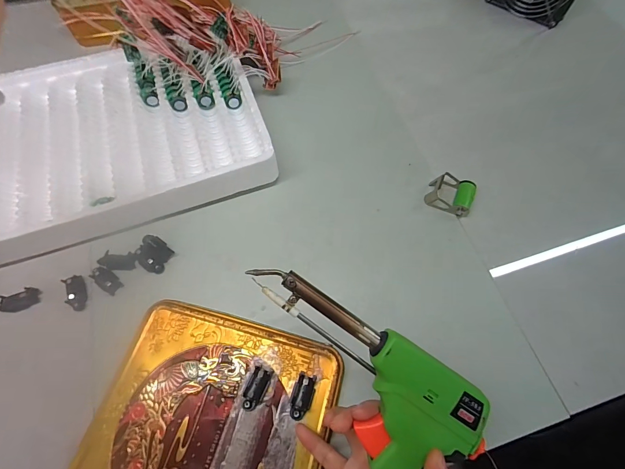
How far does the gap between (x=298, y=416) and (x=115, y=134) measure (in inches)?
14.72

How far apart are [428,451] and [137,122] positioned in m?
0.445

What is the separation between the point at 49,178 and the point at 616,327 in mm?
717

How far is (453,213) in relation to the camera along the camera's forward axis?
1.224ft

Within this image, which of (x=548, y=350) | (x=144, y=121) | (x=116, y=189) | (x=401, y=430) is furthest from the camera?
(x=548, y=350)

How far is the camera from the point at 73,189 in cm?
35.7

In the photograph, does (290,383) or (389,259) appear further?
(389,259)

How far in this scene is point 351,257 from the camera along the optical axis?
0.360 metres

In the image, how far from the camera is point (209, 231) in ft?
1.197

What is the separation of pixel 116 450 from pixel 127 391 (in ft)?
0.142

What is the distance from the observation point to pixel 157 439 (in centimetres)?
27.1

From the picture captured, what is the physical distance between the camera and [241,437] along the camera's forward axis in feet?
0.888

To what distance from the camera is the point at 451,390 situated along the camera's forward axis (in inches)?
8.61

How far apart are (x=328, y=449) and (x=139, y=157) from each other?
35.3 cm

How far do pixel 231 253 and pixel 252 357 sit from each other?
113 millimetres

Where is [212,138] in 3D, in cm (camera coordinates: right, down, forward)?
(-12.1, -11.6, 39.9)

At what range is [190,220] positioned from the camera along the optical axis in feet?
1.207

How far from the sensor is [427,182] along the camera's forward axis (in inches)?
15.59

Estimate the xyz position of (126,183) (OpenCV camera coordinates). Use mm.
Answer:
(-202, -55, 357)

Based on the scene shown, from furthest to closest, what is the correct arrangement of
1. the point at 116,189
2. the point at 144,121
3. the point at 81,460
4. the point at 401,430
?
the point at 144,121 > the point at 116,189 > the point at 81,460 > the point at 401,430

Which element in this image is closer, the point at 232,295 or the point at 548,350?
the point at 232,295

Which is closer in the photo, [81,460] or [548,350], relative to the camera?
[81,460]

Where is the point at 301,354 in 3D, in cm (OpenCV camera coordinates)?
(-1.0, 11.0, 30.1)
